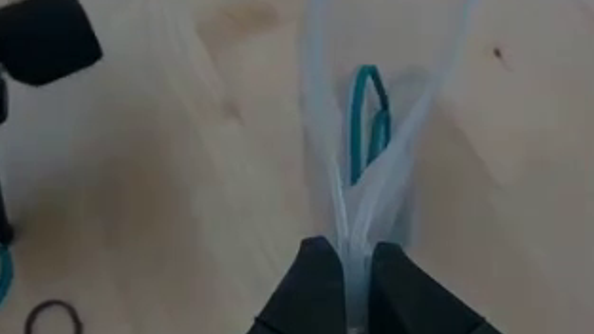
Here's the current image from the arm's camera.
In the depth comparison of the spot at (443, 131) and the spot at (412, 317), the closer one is the spot at (412, 317).
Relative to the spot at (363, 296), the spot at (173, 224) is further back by 20.5 centimetres.
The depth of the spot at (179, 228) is 28.9 centimetres.
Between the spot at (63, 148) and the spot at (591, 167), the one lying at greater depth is the spot at (63, 148).
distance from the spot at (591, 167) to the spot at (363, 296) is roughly 21.1 centimetres
